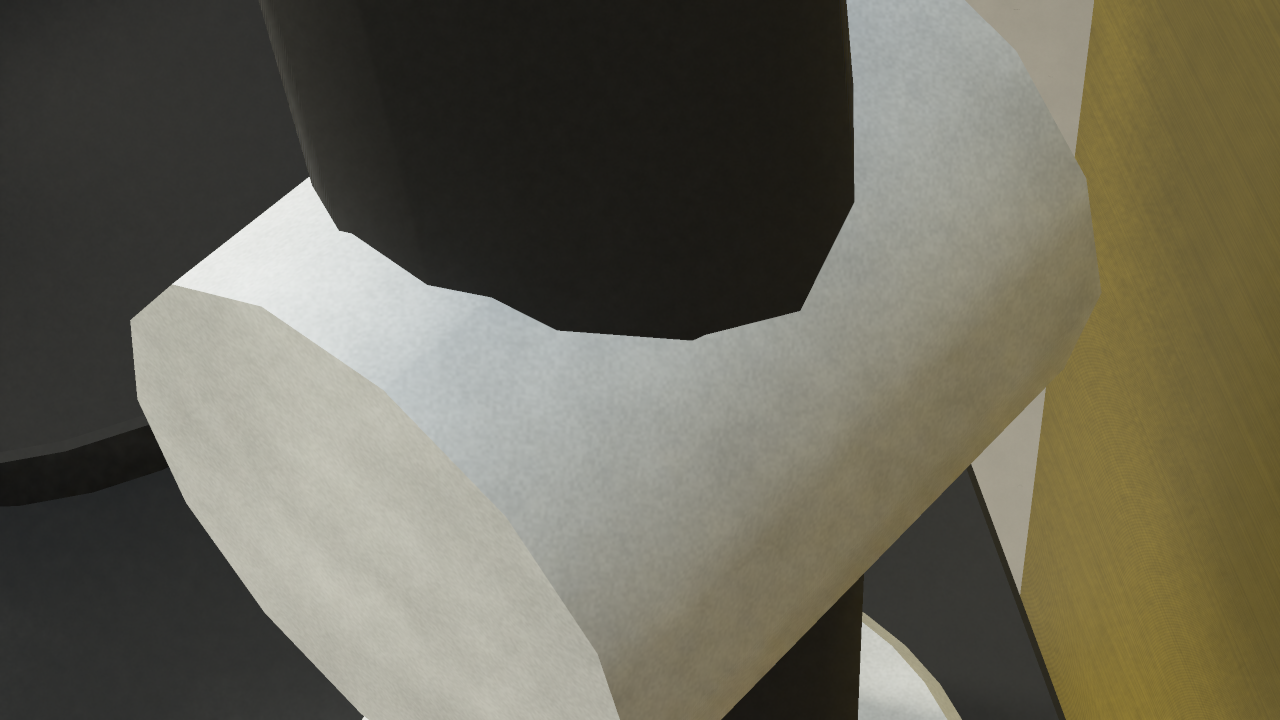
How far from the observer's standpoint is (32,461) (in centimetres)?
55.0

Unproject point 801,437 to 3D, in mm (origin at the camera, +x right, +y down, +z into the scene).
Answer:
(22, 10, 345)

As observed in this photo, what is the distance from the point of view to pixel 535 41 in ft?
0.97

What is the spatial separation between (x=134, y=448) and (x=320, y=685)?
6.7 cm

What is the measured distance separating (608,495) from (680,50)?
5.9cm

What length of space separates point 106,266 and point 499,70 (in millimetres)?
356

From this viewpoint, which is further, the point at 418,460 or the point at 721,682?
the point at 721,682

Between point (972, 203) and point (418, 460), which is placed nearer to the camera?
point (418, 460)

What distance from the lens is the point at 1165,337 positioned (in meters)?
1.12

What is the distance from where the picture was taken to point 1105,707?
1.33 meters

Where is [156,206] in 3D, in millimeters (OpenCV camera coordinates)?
(-122, -39, 649)

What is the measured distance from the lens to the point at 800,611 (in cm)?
36.3

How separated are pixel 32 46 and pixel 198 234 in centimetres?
8.8

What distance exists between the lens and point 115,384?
2.007ft

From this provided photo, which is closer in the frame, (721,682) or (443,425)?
(443,425)

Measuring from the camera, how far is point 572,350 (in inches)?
13.00

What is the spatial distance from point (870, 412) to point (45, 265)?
337 millimetres

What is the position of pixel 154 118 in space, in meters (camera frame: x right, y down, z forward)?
(-0.126, -0.063, 0.669)

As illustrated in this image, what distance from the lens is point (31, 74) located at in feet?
2.24

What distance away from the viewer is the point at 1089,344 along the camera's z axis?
48.75 inches

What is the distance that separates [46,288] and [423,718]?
0.28m
